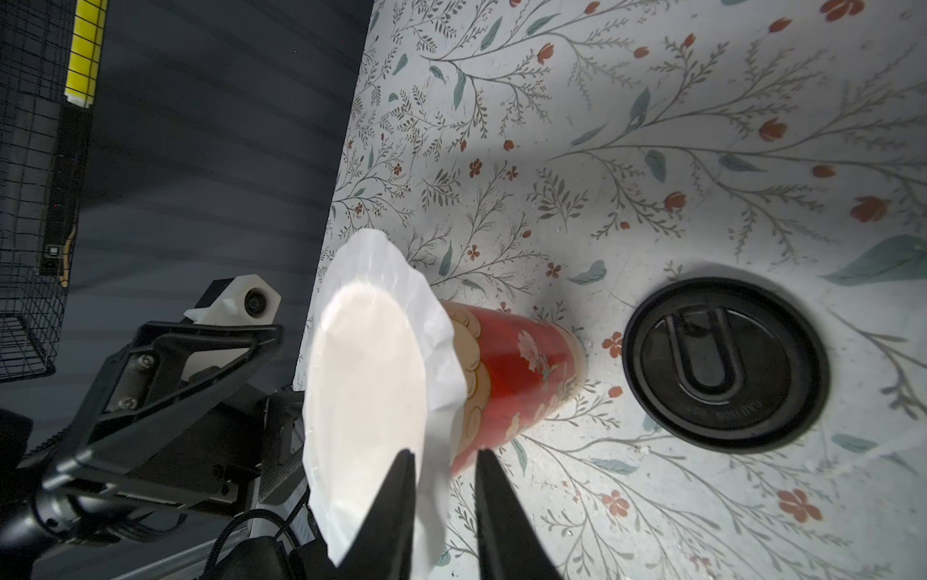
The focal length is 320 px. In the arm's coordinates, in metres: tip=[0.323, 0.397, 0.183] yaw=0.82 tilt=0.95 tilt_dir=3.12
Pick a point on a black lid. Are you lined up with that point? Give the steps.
Black lid: at (725, 361)
Spot straight below the gripper: (451, 470)
Error right in the picture ~ 0.058 m
Error up in the picture ~ 0.029 m
Picture right, in the arm's axes = (cos(yaw), sin(yaw)) = (cos(0.82), sin(0.82)) = (0.682, 0.731)
Picture up, in the arm's axes = (-sin(yaw), cos(yaw)) = (-0.731, 0.682)
Move = error right * picture right + error up * picture up = 0.058 * (0.682, 0.731) + 0.029 * (-0.731, 0.682) = (0.018, 0.062) m
Target = tip + move = (0.323, 0.397) + (0.018, 0.062) = (0.341, 0.459) m
Distance to move = sqrt(0.018**2 + 0.062**2) = 0.065 m
Lined up (within 0.02 m)? 0.065 >= 0.02, so no
